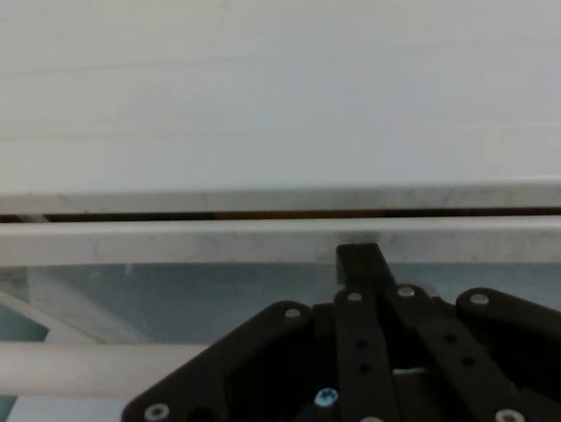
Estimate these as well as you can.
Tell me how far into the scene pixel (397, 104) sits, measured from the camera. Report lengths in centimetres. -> 18.2 centimetres.
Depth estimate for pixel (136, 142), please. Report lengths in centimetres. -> 19.3 centimetres.
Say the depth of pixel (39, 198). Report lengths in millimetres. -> 189 millimetres.
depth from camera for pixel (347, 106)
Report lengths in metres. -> 0.185 metres.
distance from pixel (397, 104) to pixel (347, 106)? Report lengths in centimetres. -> 1.5 centimetres.
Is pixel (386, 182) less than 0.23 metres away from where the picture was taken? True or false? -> True.
